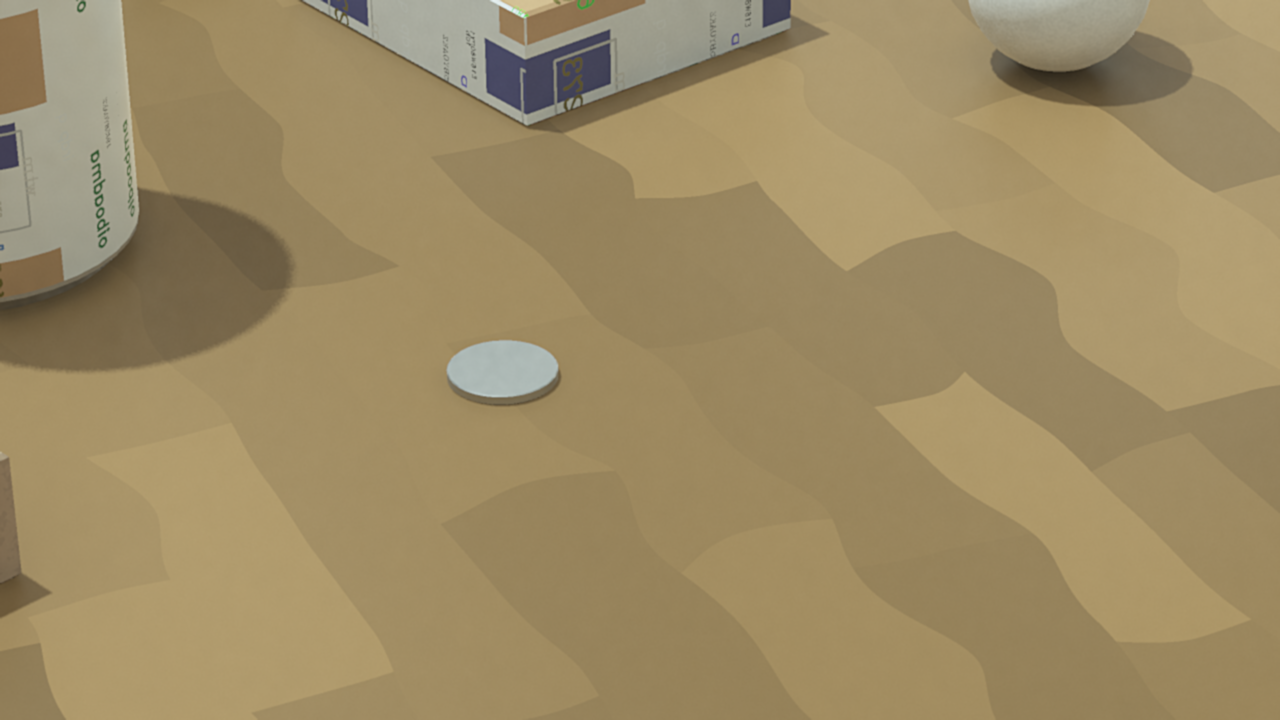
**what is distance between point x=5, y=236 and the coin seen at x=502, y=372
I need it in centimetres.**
Roughly 9.9 cm

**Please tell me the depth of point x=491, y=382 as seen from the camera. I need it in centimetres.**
Roughly 70.9 cm

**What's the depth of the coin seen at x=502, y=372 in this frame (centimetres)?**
Roughly 71.2 cm

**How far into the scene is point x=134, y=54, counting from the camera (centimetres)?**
Roughly 83.7 cm

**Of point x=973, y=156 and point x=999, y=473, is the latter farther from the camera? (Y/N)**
N

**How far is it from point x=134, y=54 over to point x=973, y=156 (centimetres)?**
Roughly 18.6 cm

